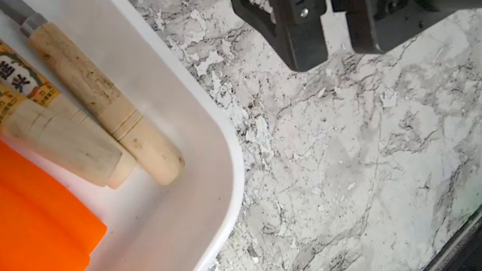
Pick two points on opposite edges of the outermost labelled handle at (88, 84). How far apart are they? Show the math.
Actual span: about 13.0 cm
Edges: (35, 29), (177, 175)
Apparent span = sqrt((177 - 35)^2 + (175 - 29)^2) = 204 px
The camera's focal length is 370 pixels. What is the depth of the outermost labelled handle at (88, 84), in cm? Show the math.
Depth = focal length * actual span / apparent span = 370 * 13.0 / 204 = 23.6 cm
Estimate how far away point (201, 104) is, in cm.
22.0
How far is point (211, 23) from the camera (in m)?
0.316
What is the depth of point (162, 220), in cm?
25.7
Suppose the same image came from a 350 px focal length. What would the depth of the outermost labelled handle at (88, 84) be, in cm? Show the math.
Depth = focal length * actual span / apparent span = 350 * 13.0 / 204 = 22.3 cm
